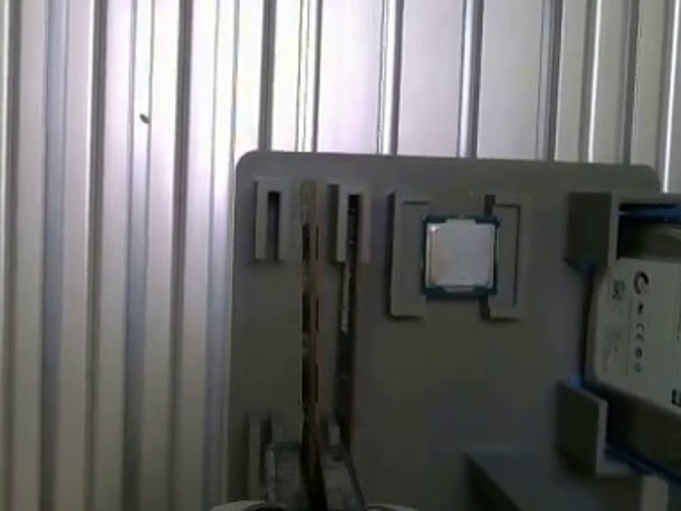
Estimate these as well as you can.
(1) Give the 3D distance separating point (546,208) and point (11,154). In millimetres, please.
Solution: roughly 255 millimetres
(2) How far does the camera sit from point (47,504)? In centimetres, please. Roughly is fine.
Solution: I'd say 33 centimetres.
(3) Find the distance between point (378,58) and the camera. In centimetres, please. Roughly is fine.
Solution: 34 centimetres from the camera.
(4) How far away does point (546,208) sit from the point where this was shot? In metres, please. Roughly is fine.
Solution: Looks like 0.35 metres.
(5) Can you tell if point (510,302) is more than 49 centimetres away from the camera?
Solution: No
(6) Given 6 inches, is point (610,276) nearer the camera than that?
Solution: No
